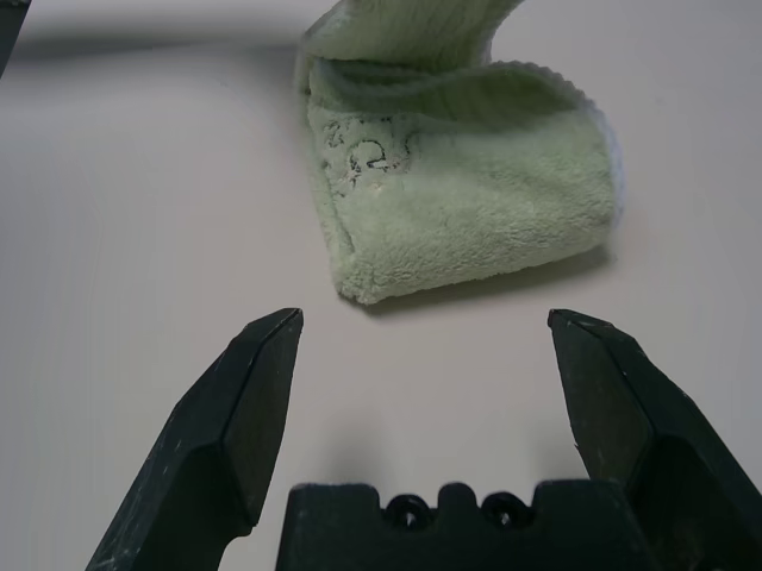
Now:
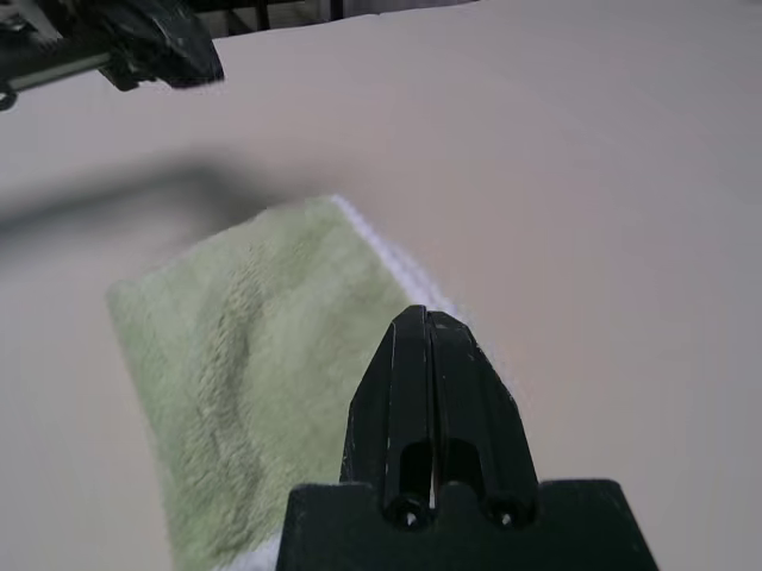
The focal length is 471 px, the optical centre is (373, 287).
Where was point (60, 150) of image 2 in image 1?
out of view
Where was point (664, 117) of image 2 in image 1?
out of view
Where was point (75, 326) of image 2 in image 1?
[236, 110]
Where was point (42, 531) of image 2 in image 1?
[214, 242]
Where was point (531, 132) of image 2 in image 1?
[675, 43]
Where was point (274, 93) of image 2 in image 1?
out of view
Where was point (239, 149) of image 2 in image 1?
out of view
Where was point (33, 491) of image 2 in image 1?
[207, 216]
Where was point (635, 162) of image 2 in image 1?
out of view
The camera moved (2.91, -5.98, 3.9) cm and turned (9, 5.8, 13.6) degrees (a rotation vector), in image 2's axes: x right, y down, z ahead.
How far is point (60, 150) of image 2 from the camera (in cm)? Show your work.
Same point in image 1: out of view, so can't triangulate
Depth ≈ 38.4 cm
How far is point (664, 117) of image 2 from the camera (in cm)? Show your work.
Same point in image 1: out of view, so can't triangulate
Depth ≈ 47.6 cm
